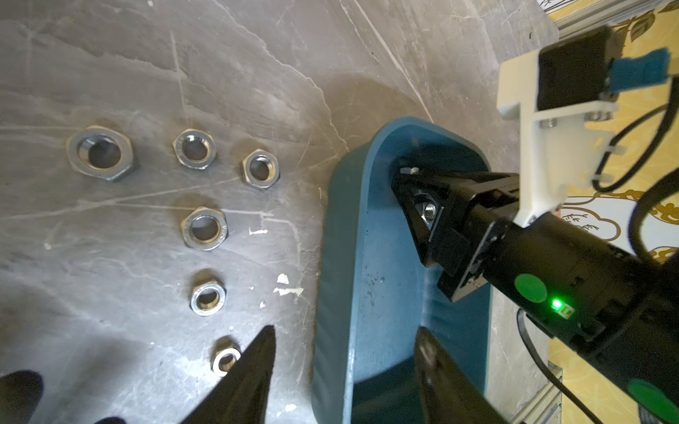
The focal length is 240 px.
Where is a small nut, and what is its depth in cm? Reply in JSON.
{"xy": [260, 164], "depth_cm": 16.7}
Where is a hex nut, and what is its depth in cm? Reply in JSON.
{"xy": [203, 308], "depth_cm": 14.8}
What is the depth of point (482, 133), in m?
0.339
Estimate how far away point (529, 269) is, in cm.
13.4
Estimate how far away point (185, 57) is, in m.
0.145
